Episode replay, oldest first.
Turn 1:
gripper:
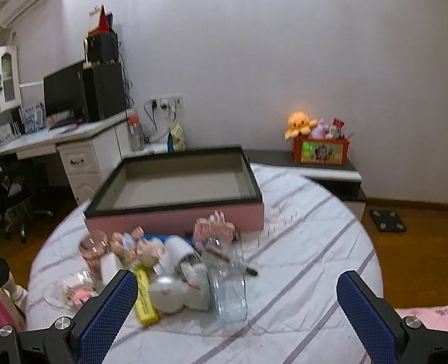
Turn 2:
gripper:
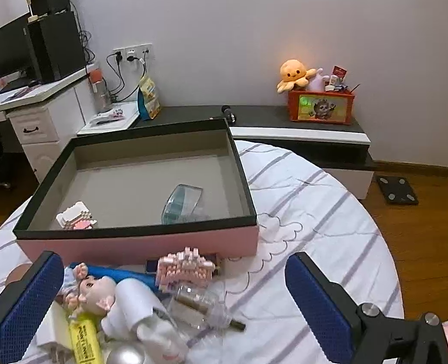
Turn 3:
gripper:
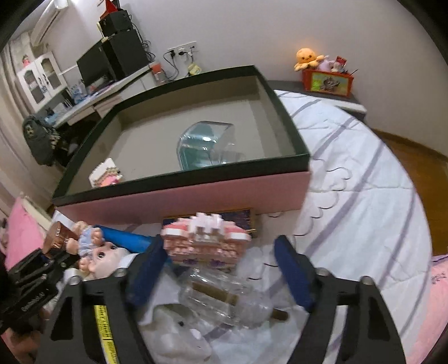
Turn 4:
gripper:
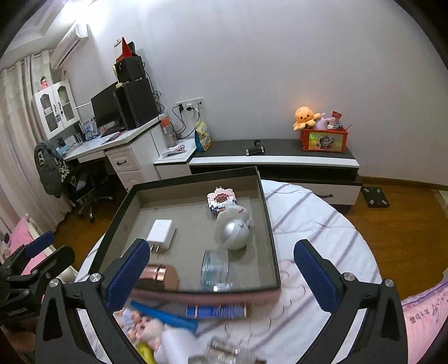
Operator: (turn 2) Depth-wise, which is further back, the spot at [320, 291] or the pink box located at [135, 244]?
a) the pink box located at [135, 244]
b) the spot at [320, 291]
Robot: a
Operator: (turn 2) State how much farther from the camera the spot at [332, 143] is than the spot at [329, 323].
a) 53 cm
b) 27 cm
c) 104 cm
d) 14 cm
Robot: c
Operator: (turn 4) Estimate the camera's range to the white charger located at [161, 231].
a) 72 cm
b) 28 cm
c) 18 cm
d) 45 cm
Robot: b
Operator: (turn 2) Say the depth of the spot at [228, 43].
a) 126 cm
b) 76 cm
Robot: a
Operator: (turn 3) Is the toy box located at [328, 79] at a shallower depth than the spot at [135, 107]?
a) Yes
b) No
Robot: b
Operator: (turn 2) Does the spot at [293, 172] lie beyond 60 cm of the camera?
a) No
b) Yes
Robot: a
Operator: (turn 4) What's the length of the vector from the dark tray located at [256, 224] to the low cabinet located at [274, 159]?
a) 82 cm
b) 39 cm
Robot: a
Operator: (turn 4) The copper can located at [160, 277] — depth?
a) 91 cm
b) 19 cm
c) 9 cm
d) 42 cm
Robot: b
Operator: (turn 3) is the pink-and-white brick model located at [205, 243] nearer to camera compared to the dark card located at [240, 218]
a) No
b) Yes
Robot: b
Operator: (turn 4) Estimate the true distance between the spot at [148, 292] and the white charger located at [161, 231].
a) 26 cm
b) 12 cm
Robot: b
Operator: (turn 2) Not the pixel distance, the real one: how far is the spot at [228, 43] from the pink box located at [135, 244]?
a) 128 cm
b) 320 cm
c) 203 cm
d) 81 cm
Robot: a
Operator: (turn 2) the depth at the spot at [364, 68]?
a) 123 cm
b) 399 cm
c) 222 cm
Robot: a
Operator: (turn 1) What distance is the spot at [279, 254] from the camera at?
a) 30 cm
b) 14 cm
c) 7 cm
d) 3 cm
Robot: a
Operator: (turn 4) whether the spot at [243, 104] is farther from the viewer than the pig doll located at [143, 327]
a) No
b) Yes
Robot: b
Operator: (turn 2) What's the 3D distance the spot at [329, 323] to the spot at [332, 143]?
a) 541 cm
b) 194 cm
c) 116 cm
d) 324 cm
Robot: c
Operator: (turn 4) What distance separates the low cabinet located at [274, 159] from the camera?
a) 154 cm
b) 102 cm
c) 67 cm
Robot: b
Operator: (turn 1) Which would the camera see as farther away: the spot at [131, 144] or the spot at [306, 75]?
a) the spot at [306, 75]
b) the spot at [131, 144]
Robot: b
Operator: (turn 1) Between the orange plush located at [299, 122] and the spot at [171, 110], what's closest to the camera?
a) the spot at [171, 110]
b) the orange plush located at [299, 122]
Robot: b
